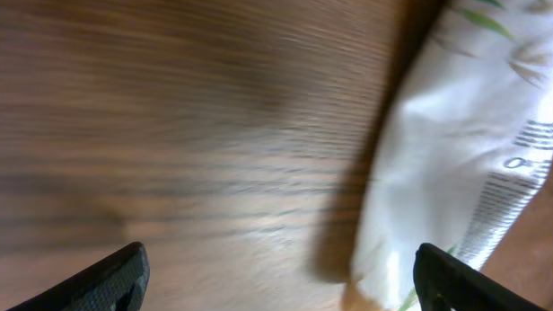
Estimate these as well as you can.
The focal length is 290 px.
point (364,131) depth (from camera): 123 mm
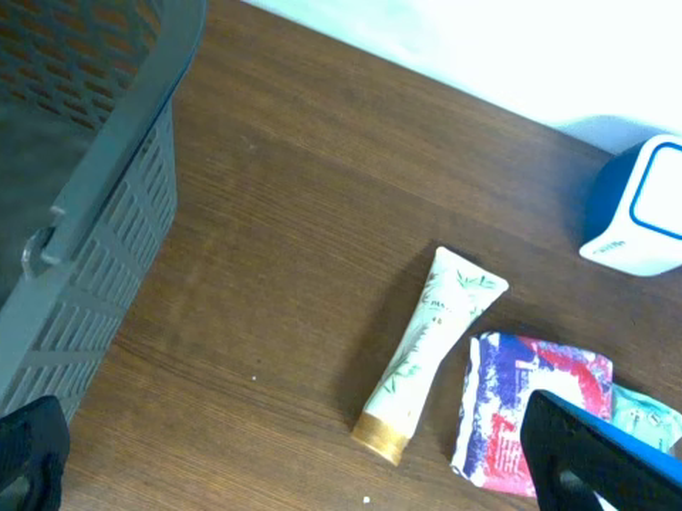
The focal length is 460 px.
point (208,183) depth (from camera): 479 mm
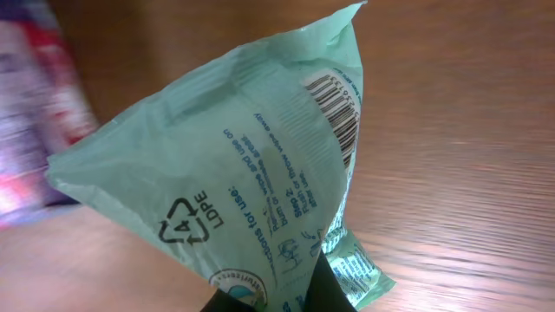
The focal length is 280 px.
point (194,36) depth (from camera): 155 mm
